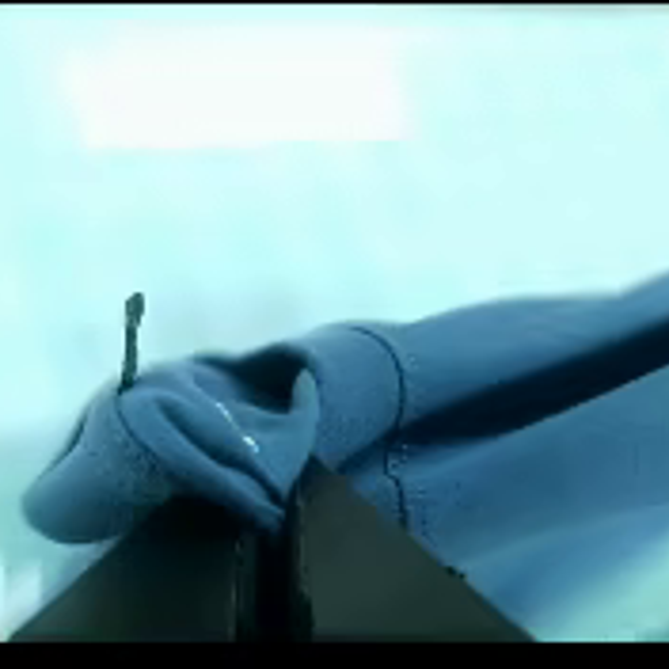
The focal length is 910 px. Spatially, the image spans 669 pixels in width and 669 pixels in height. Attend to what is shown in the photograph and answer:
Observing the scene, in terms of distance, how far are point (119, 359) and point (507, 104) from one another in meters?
0.49

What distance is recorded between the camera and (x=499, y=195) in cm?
82.5

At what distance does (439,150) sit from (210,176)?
9.03 inches

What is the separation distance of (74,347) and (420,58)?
0.46 m

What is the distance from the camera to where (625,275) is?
85.1cm

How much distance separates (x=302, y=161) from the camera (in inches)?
29.09

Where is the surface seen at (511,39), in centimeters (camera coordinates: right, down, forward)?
(17.8, -29.8, 93.4)

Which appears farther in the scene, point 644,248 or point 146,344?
point 644,248

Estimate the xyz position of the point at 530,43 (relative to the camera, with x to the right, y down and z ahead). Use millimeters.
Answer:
(199, -297, 945)

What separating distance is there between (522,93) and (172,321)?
0.47 meters

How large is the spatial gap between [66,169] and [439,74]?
0.39 m

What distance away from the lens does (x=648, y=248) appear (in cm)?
88.3

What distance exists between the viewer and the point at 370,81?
81.6 centimetres

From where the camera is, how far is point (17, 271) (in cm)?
58.5

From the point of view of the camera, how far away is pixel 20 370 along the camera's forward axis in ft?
1.82

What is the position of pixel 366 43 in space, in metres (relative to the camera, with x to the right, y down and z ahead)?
(0.029, -0.266, 0.837)

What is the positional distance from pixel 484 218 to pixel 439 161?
0.07 m

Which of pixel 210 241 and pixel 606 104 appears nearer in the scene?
pixel 210 241

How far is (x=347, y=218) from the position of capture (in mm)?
733

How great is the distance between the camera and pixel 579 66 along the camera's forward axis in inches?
38.02
